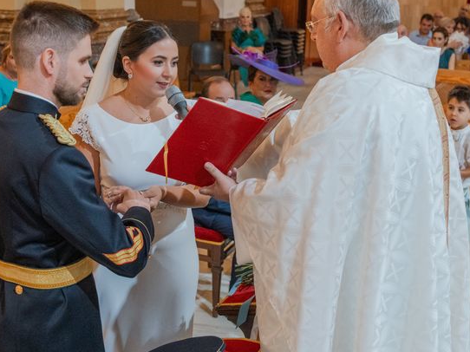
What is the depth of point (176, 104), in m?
2.730
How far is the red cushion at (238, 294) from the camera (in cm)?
347.5
